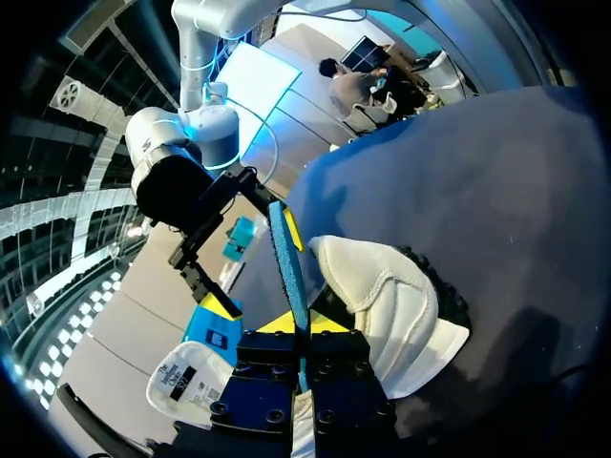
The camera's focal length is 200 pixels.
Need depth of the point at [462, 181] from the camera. Roughly 165 mm.
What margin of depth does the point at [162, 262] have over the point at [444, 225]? Roughly 1963 mm.
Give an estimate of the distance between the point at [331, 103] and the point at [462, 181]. Roughly 2061 mm.
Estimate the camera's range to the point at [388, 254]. Roughly 103 mm.
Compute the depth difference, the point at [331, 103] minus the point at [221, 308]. Roughly 1604 mm.
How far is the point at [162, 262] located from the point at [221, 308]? Roughly 2649 mm.
